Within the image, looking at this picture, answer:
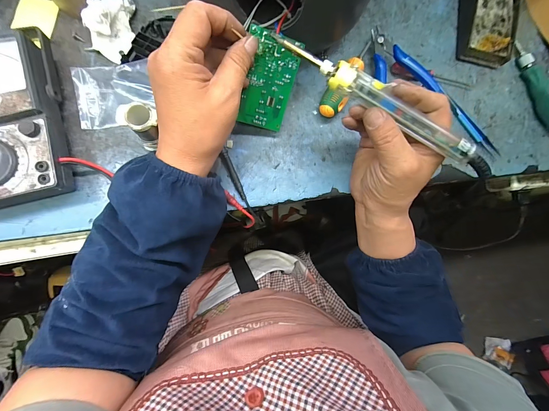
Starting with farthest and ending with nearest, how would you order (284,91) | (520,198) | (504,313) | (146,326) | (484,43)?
(504,313) > (520,198) > (484,43) > (284,91) > (146,326)

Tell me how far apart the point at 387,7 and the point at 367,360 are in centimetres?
45.8

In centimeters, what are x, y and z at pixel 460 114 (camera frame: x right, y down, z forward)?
(25.9, -12.7, 36.0)

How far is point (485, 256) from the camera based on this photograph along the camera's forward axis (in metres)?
1.184

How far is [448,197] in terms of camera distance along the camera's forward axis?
3.856 feet

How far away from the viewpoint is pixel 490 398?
23.0 centimetres

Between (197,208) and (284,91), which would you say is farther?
(284,91)

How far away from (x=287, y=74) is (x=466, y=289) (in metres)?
1.547

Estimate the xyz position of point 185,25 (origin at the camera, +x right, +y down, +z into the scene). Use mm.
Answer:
(-65, -133, 189)

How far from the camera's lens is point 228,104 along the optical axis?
219 mm

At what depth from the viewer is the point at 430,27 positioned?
1.224 ft

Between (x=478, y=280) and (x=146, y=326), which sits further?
(x=478, y=280)

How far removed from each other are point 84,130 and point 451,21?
521 millimetres

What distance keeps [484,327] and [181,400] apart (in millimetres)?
1681

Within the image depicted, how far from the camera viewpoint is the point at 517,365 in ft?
3.866

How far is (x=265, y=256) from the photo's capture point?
54.1cm

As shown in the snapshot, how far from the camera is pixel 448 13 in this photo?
1.245 ft

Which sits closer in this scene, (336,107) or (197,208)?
(197,208)

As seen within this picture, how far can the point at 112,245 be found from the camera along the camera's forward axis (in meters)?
0.236

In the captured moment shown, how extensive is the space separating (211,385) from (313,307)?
193mm

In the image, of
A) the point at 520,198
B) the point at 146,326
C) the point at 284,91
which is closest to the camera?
the point at 146,326

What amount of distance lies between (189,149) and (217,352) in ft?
0.671

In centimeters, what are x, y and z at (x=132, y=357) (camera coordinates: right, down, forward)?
(-14.6, 15.6, 26.5)
